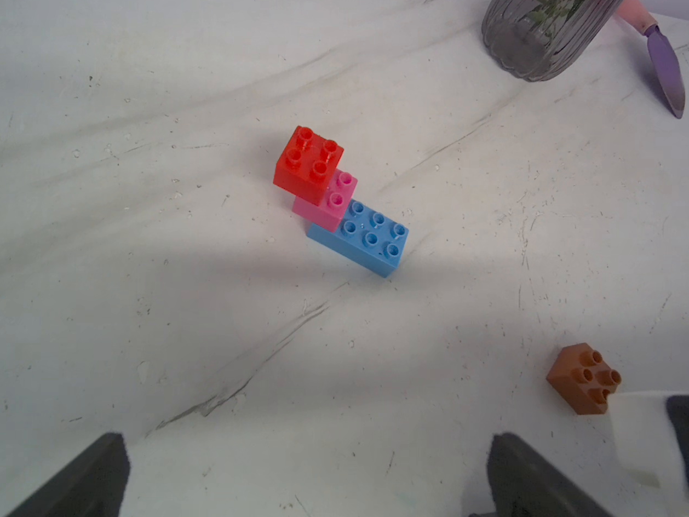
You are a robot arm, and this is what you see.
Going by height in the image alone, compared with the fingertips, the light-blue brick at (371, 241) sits higher.
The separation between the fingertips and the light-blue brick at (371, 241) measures 17cm.
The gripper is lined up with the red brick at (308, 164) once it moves 0cm left and 3cm up.
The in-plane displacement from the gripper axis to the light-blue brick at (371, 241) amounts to 4cm right and 2cm down.
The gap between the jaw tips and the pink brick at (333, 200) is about 16cm.
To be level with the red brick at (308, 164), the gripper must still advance 15cm.
